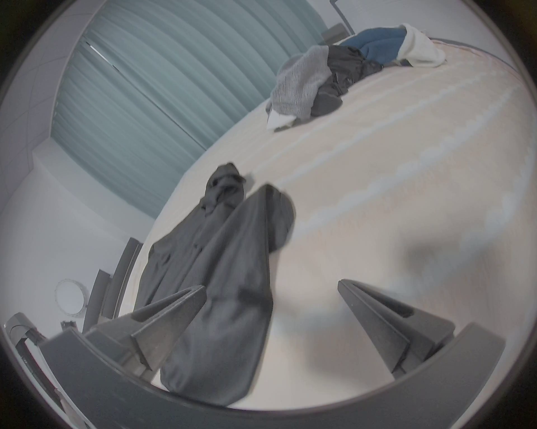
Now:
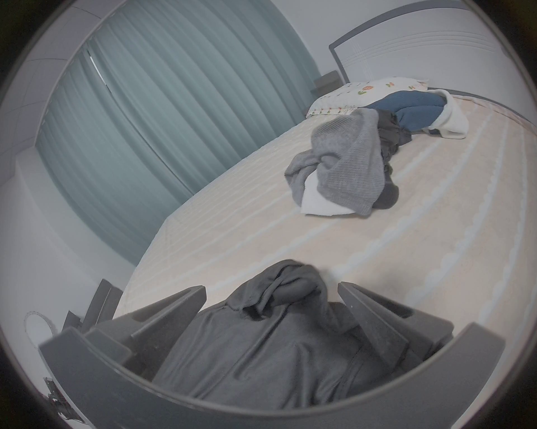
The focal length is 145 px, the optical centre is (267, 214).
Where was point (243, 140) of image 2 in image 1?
[251, 95]
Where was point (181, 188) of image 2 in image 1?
[195, 146]
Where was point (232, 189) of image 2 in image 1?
[234, 134]
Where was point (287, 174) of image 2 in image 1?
[267, 108]
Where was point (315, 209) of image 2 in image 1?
[273, 123]
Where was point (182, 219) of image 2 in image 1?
[195, 168]
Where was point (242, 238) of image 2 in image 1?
[230, 159]
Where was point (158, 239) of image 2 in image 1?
[176, 189]
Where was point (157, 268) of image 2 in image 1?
[173, 204]
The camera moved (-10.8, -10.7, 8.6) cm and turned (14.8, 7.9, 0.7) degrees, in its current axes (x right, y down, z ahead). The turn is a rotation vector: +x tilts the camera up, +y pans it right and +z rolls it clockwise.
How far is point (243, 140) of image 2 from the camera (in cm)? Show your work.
In image 1: (251, 95)
Lens distortion: too large to triangulate
Estimated depth ~ 120.6 cm
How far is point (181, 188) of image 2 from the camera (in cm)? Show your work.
In image 1: (195, 146)
Lens distortion: too large to triangulate
Estimated depth ~ 130.0 cm
